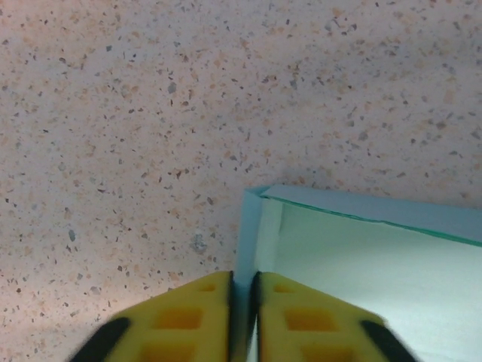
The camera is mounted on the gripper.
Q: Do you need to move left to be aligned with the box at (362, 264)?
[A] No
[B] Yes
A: A
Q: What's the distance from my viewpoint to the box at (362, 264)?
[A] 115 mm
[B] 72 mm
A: A
